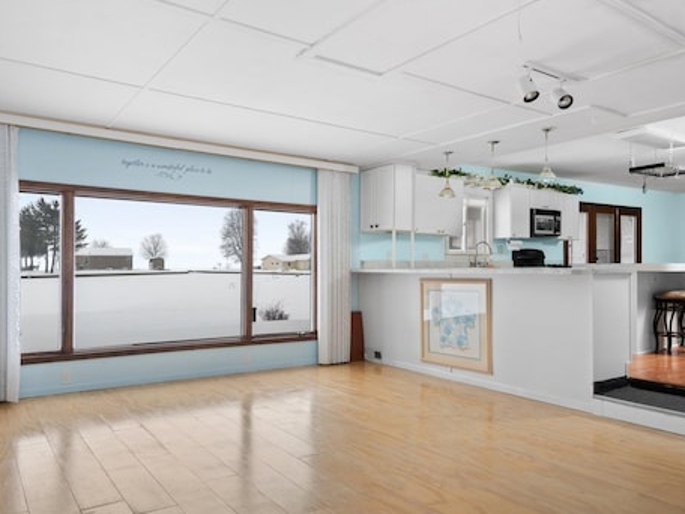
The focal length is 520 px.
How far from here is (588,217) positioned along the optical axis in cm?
948

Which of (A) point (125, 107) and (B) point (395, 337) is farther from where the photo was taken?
(B) point (395, 337)

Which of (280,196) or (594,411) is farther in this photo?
(280,196)

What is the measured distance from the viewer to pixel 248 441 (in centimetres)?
374

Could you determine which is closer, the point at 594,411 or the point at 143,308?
the point at 594,411

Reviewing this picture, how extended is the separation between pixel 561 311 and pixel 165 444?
3607mm

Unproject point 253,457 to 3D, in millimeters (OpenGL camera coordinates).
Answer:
(-597, -1327, -3407)

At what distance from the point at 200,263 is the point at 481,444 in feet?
12.3

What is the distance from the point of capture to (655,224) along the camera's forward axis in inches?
425

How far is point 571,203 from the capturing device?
8805 mm

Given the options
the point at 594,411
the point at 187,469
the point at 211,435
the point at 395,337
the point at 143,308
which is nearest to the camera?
the point at 187,469

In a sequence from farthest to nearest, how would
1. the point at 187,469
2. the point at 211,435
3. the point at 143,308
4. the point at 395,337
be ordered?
the point at 395,337, the point at 143,308, the point at 211,435, the point at 187,469

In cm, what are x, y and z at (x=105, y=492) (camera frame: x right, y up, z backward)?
(-132, -131, -282)

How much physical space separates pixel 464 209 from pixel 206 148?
397cm

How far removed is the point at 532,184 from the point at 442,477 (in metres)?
6.01

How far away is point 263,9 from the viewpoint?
288 centimetres

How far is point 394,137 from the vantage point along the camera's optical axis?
5.70m

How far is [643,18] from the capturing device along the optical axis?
310cm

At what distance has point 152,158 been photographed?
5557 mm

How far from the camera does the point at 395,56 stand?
3.55 m

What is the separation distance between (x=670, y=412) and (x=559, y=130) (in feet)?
9.51

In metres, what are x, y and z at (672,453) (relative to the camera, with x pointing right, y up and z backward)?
(2.22, -1.33, -3.68)

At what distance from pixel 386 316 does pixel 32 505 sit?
4.85 metres
